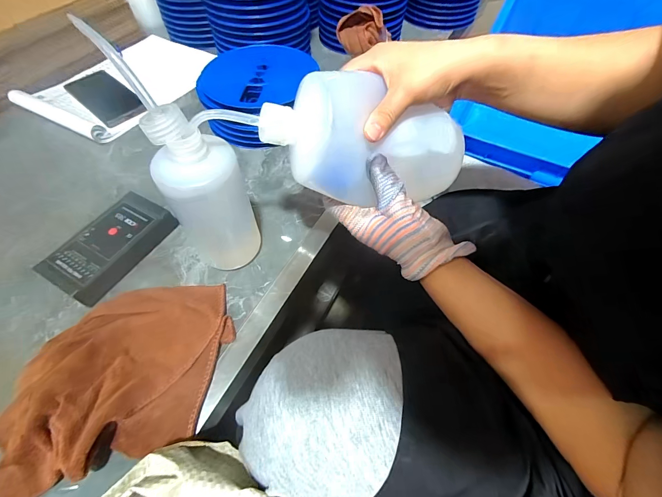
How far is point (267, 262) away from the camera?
1.211 ft

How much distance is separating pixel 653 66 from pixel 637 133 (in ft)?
0.303

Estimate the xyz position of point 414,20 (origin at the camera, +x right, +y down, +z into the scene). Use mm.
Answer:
(183, -501, 693)

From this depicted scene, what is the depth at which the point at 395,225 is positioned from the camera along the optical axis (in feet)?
0.925

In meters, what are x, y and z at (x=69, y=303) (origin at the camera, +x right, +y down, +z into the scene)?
(-0.282, 0.060, 0.339)

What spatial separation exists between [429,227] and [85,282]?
1.137 ft

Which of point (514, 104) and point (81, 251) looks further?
point (81, 251)

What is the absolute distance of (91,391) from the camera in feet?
0.863

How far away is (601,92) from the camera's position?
0.277m

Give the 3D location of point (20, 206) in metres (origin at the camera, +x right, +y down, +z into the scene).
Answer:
(-0.406, -0.055, 0.413)

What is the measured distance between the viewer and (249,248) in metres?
0.375

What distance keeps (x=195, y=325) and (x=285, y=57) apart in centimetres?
42.5

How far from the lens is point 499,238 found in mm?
342

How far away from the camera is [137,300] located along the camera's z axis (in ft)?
1.064

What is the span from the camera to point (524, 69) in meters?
0.273

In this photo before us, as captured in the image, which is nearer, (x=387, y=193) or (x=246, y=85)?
(x=387, y=193)

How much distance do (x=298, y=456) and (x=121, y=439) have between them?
0.574 feet

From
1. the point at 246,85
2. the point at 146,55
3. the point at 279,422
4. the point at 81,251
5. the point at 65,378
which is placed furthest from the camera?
the point at 146,55

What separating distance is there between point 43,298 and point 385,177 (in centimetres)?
38.9

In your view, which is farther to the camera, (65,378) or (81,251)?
(81,251)

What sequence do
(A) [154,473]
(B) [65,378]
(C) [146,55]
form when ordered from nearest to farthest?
(A) [154,473] < (B) [65,378] < (C) [146,55]

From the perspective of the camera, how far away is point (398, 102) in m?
0.273

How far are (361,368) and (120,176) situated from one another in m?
0.441
